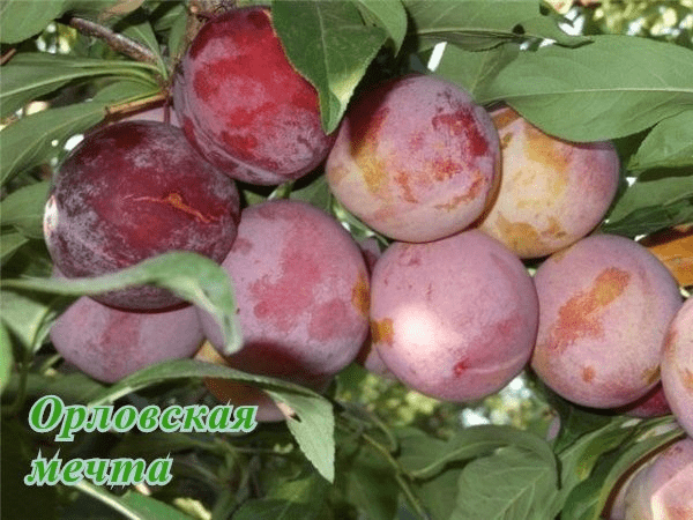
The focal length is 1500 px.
For the yellow-blushed plum at (603, 320), the width is 4 cm.
Measured from the camera, the plum at (136, 207) is 31 cm away.
From where the picture was taken, the green leaf at (471, 448) is about 42 cm away.
The camera is separated from the yellow-blushed plum at (603, 320) by 35 cm.
The plum at (136, 207) is approximately 4 cm in width.
